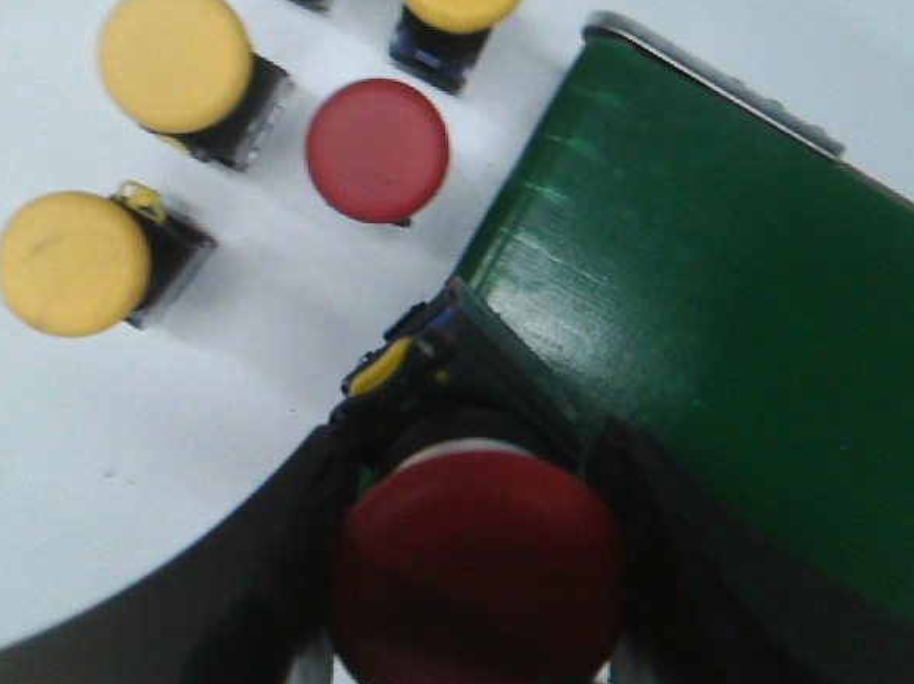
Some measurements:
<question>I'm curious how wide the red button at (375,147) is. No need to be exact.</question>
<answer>0.04 m</answer>
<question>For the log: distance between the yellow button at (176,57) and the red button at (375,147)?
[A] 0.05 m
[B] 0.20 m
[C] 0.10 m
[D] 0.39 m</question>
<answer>A</answer>
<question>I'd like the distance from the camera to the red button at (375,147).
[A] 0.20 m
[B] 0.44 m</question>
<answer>A</answer>
